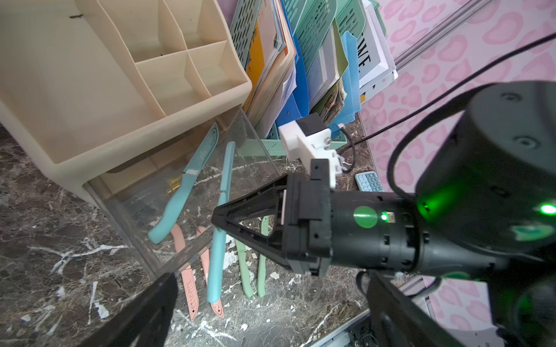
Question: left or right to line up w/ the beige organizer at (114, 77)?
Answer: left

Question: lateral delta fingertips to the teal knife at (168, 219)
Answer: left by 12.1cm

Question: How far do the arm's fingertips sit from the pink knife at (190, 287)?
Answer: 34.6cm

Question: What is the vertical displacement of the beige organizer at (114, 77) from the gripper axis in the gripper frame?
Answer: up by 8.0cm

Question: how much further does the gripper need to advance to be level with the beige organizer at (114, 77)
Answer: 15.0cm

Question: How far does the arm still need to advance before the fingertips are even with the teal knife at (168, 219)?
Answer: 12.0cm

